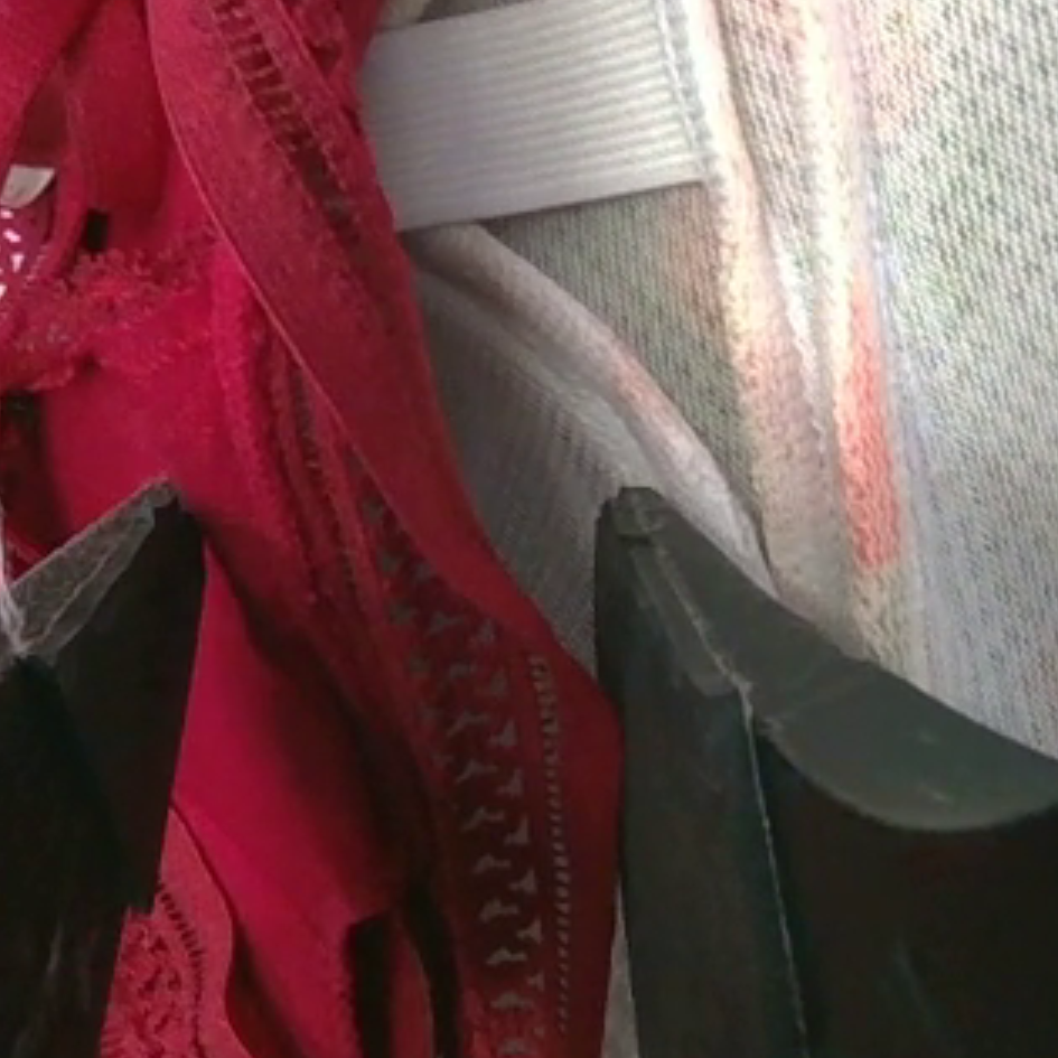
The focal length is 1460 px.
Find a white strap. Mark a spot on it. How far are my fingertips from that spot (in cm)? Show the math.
Where the fingertips would meet: at (389, 517), depth ≈ 14.9 cm
White strap: at (529, 95), depth ≈ 16.2 cm
Ahead = object depth − fingertip depth = 16.2 − 14.9 = 1.3 cm
Right of the fingertips ≈ 1.5 cm
Down from the fingertips ≈ -4.5 cm
Straight-line distance = √(ahead² + right² + down²) = √(1.3² + 1.5² + (-4.5)²) = 4.9 cm
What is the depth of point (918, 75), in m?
0.136
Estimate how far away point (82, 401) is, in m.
0.164
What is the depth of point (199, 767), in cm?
15.2
